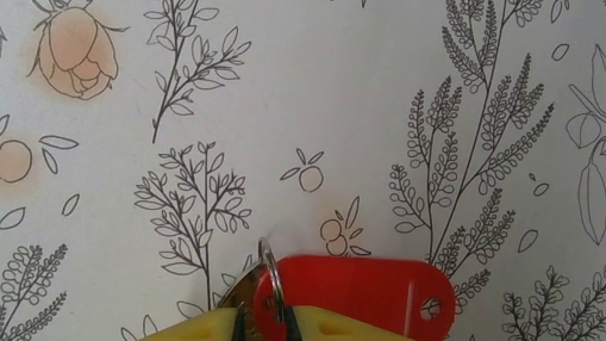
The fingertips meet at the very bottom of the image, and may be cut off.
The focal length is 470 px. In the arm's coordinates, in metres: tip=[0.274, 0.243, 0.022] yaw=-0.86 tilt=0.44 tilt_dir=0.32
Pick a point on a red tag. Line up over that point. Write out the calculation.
Red tag: pixel (382, 292)
Where the gripper would land: (258, 313)
Offset right in the image: about 0.029 m
Offset up in the image: about 0.003 m
Image right, in the arm's axes = (cos(yaw), sin(yaw)) = (cos(-0.86), sin(-0.86)) = (0.652, -0.758)
Image up, in the arm's axes = (-sin(yaw), cos(yaw)) = (0.758, 0.652)
Move = offset right * image right + offset up * image up = 0.029 * (0.652, -0.758) + 0.003 * (0.758, 0.652) = (0.021, -0.020) m
New position = tip + move = (0.274, 0.243) + (0.021, -0.020) = (0.295, 0.223) m
Length of the move = sqrt(0.021^2 + (-0.020)^2) = 0.029 m
Lined up already (within 0.02 m)? 0.029 >= 0.02, so no
